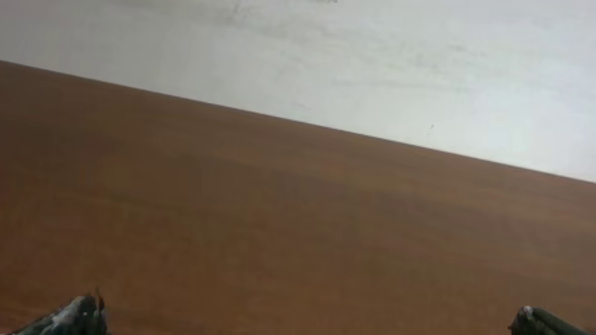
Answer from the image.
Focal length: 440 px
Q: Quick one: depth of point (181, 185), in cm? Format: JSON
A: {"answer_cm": 44.6}
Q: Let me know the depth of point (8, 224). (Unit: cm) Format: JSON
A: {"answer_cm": 36.1}
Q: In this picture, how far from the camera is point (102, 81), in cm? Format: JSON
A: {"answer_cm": 64.2}
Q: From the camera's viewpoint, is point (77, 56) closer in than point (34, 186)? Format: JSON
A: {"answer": false}
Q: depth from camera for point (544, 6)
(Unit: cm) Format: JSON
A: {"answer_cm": 51.9}
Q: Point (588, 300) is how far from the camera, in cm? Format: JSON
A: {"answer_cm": 38.4}
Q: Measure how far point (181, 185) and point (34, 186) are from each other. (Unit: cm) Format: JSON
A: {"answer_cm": 13.0}
